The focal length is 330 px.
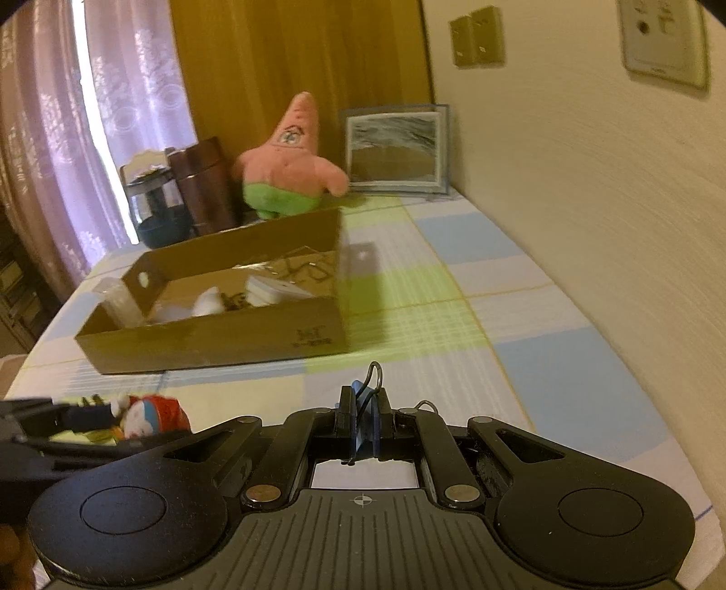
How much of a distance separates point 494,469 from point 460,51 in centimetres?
57.5

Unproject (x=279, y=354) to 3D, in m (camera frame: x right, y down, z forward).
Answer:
(-0.078, 0.038, 0.314)

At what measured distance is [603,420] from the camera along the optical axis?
0.684ft

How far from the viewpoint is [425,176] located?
576mm

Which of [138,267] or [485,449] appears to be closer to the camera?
[485,449]

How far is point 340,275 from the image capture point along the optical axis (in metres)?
0.329

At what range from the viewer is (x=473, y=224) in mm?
489

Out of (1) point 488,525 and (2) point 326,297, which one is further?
(2) point 326,297

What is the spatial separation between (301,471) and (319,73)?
0.694 m

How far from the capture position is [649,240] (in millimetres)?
193

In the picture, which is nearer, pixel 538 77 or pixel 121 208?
pixel 538 77

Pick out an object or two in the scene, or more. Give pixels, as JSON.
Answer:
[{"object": "blue binder clip", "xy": [363, 408]}]

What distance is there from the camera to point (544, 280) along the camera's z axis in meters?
0.357

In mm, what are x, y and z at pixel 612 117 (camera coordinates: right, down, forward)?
(207, -163, 188)

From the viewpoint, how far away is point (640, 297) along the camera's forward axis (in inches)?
8.52

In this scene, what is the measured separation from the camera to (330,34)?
49.0 cm

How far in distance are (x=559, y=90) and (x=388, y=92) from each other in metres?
0.430

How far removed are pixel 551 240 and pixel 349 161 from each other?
424 millimetres
